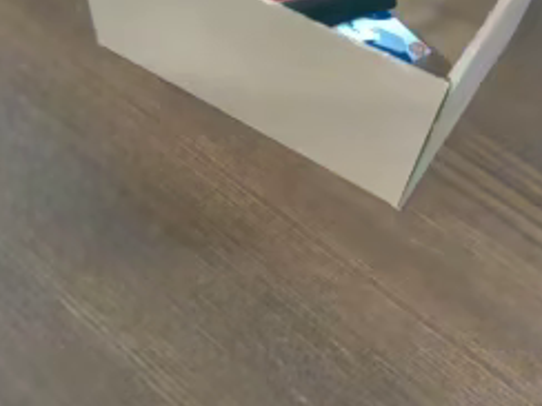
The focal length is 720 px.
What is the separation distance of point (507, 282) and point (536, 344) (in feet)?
0.10

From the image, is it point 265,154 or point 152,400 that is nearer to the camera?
point 152,400

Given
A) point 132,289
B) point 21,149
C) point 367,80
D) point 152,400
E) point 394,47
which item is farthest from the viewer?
point 394,47

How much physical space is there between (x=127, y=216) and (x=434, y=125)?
0.499 ft

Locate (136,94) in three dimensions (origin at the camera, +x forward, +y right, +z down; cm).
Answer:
(38.9, -7.4, -6.0)

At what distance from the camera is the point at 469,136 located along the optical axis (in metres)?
0.39

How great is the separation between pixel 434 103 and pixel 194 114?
0.476ft

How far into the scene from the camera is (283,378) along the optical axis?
1.055ft

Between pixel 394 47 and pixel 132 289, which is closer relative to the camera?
pixel 132 289

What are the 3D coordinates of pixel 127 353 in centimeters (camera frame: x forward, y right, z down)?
(32.2, -6.5, 6.8)

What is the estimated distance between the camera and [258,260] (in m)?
0.35

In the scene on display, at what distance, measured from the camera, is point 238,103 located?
364 millimetres

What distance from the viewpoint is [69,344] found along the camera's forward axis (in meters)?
0.32

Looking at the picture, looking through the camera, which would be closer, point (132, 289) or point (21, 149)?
point (132, 289)

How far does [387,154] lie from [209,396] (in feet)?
0.44

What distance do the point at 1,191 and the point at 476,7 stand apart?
27.8 centimetres

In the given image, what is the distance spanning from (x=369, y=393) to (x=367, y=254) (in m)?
0.07

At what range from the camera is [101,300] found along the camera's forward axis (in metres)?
0.33

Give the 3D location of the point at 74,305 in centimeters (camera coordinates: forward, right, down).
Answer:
(33.1, -9.2, 4.8)

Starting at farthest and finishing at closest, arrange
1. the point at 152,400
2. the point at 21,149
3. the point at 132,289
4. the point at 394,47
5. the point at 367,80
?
the point at 394,47 > the point at 21,149 > the point at 132,289 > the point at 152,400 > the point at 367,80

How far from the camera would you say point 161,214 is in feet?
1.17

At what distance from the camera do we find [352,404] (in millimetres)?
319

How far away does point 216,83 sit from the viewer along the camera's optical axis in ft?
1.18
